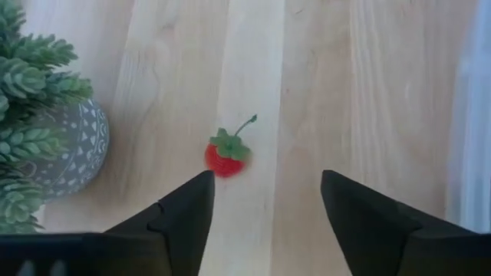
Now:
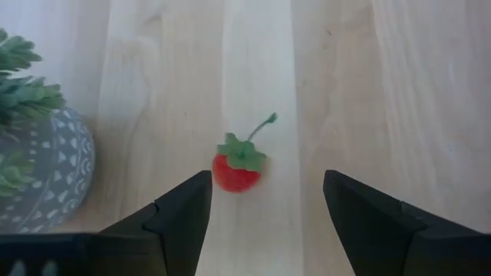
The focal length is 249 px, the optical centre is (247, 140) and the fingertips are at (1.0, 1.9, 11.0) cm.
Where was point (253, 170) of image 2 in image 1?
[238, 160]
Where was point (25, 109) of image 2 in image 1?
[64, 96]
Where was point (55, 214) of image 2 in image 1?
[74, 182]
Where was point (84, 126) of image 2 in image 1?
[102, 113]
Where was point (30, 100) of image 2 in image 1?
[69, 89]
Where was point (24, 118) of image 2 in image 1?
[62, 103]
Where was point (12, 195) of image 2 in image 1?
[46, 162]
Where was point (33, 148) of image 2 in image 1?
[64, 127]
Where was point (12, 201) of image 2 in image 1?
[46, 166]
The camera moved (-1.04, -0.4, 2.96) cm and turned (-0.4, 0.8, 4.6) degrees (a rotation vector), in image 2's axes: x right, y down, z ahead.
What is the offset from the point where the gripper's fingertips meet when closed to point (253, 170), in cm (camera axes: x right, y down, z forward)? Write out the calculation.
In image 1: (238, 160)
Lens distortion: small
With the camera's turn undone = (238, 160) rotated by (0.4, -0.8, -4.6) degrees = (236, 159)
Parallax in x = 236 - 253 = -17 px
Pixels from centre = 236 - 247 = -11 px
Depth = (focal length × move right - pixels from centre × move ahead) / parallax = (249 × (-1.04) - (-11) × 2.96) / (-17) = (-258.96 - (-32.56)) / (-17) = -226.4 / (-17) = 13.3 cm
Right of the camera = (x - centre x) × depth / focal length = (253 - 247) × 13.3 / 249 = 0.3 cm
Down from the camera = (y - centre y) × depth / focal length = (170 - 140) × 13.3 / 249 = 1.6 cm
Offset = (right, down, depth) - fingertips = (0.3, 1.6, 13.3) - (1.0, 1.9, 11.0) = (-0.7, -0.3, 2.3) cm
Between the fingers? no
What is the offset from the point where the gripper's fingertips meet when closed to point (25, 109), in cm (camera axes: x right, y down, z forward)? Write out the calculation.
In image 1: (64, 96)
Lens distortion: small
With the camera's turn undone = (64, 96) rotated by (0.4, -0.8, -4.6) degrees = (55, 109)
Parallax in x = 55 - 25 = 30 px
Pixels from centre = 55 - 247 = -192 px
Depth = (focal length × move right - pixels from centre × move ahead) / parallax = (249 × (-1.04) - (-192) × 2.96) / 30 = (-258.96 - (-568.32)) / 30 = 309.36 / 30 = 10.3 cm
Right of the camera = (x - centre x) × depth / focal length = (25 - 247) × 10.3 / 249 = -9.2 cm
Down from the camera = (y - centre y) × depth / focal length = (109 - 140) × 10.3 / 249 = -1.3 cm
Offset = (right, down, depth) - fingertips = (-9.2, -1.3, 10.3) - (1.0, 1.9, 11.0) = (-10.2, -3.2, -0.7) cm
Between the fingers? no
